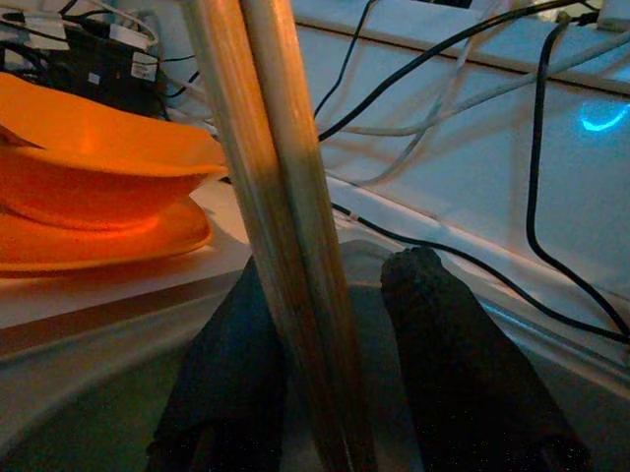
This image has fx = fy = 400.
<question>is the spot at pixel (302, 233) more distant from the lens than the spot at pixel (5, 357)</question>
<answer>nope</answer>
<question>What depth does the camera see the spot at pixel (164, 287) at?</question>
<answer>22.0 cm</answer>
<question>Estimate the camera's range to the spot at pixel (335, 327).</question>
<answer>7.2 cm</answer>
